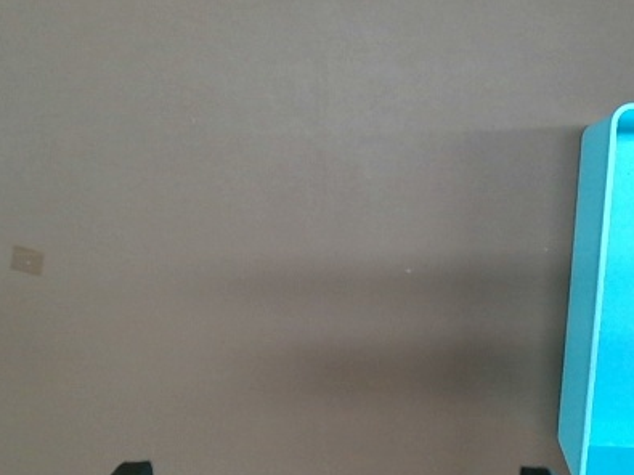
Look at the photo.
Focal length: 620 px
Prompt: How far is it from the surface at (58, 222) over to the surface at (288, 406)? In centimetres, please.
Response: 27.1

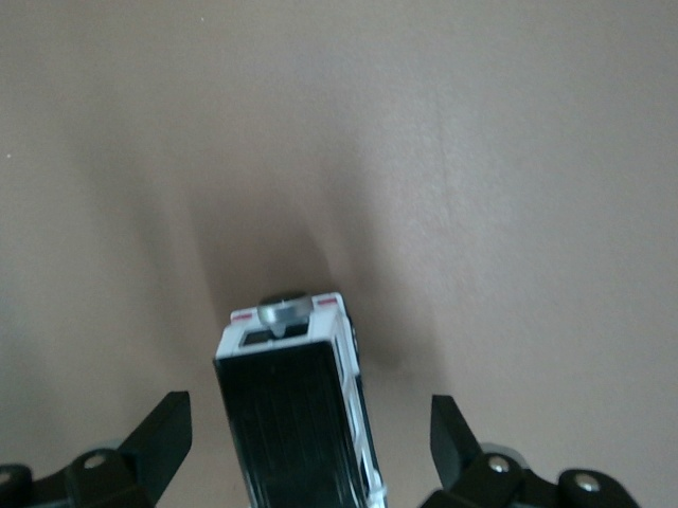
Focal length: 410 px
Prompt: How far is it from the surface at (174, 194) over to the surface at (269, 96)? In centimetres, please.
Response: 6.1

